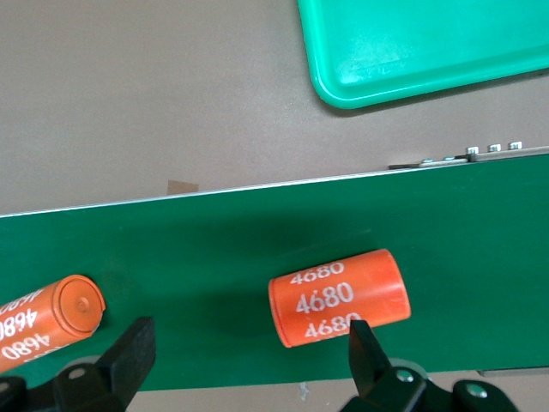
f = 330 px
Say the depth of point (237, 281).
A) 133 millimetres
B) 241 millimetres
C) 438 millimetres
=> B
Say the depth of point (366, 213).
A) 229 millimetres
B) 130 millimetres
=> A
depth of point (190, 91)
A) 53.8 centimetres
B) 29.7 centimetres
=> B
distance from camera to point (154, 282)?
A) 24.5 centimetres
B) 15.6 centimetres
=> A
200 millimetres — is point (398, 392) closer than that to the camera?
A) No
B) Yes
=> B
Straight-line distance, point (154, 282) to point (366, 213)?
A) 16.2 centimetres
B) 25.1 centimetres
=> A
